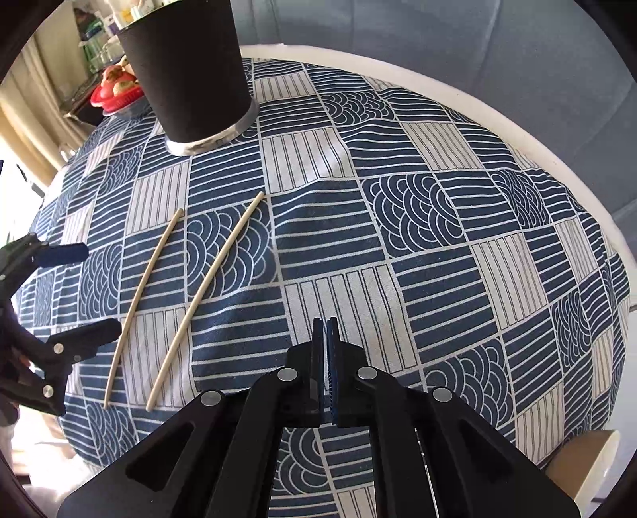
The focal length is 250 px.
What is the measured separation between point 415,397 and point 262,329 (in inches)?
4.12

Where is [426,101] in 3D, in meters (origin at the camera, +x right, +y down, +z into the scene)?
(0.135, -0.203, 0.232)

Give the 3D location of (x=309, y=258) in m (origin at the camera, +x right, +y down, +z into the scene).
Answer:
(-0.006, -0.005, 0.166)

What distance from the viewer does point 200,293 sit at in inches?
6.17

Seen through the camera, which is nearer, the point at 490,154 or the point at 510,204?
the point at 510,204

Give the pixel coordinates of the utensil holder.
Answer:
(187, 68)

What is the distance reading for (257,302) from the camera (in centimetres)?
15.6

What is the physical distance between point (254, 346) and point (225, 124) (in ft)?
0.672

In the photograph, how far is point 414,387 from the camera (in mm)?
133

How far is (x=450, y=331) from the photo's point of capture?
0.476 ft

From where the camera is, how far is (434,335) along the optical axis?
0.145 metres

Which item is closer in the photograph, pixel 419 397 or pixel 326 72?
pixel 419 397

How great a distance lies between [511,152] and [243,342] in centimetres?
35.0

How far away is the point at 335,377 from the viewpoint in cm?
8.1

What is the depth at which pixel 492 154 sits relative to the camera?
8.14 inches

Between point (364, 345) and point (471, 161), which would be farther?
point (471, 161)

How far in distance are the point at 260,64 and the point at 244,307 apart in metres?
0.368

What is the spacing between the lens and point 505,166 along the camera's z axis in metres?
0.199
